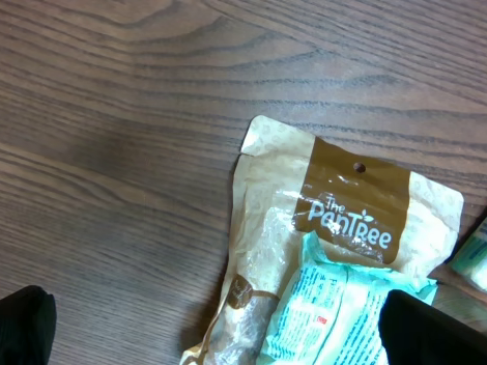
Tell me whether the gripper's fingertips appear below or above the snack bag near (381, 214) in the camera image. The gripper's fingertips appear below the snack bag near (381, 214) in the camera image.
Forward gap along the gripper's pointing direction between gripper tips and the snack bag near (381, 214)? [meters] The snack bag near (381, 214): 0.11 m.
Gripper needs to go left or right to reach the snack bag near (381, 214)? Pretty sure it's right.
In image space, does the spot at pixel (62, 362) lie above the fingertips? No.
